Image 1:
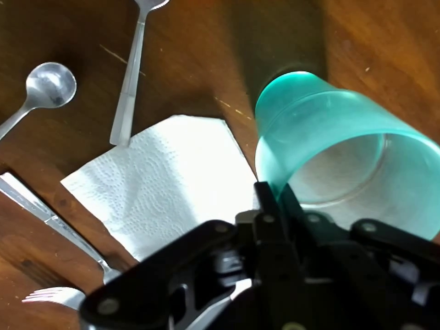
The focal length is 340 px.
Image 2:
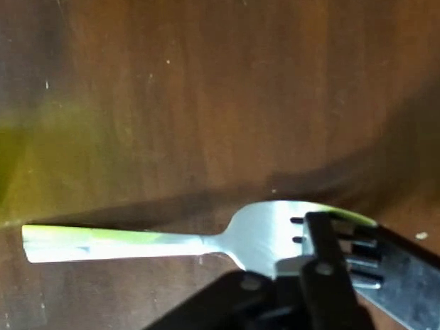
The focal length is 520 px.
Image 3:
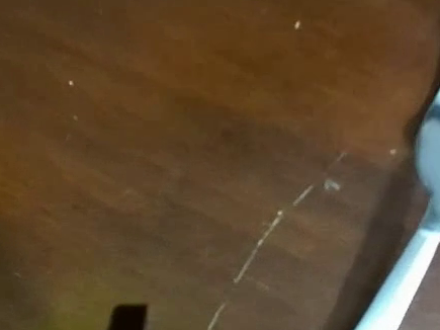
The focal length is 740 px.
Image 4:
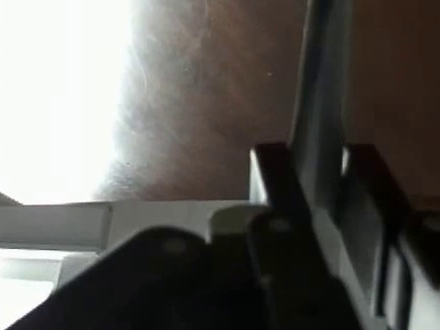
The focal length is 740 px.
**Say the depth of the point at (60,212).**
1.775 m

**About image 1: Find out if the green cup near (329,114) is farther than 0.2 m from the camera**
no

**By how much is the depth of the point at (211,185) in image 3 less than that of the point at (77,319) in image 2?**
0.039 m

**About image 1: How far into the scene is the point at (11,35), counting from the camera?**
0.227 m

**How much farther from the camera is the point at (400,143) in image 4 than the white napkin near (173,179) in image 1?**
0.379 m

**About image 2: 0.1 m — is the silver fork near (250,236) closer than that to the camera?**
no

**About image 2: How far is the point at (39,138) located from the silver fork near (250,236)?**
0.116 m

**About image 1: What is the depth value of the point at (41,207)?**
0.291 m

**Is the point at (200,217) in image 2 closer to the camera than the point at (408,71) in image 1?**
yes

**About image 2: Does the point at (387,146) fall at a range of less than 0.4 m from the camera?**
yes

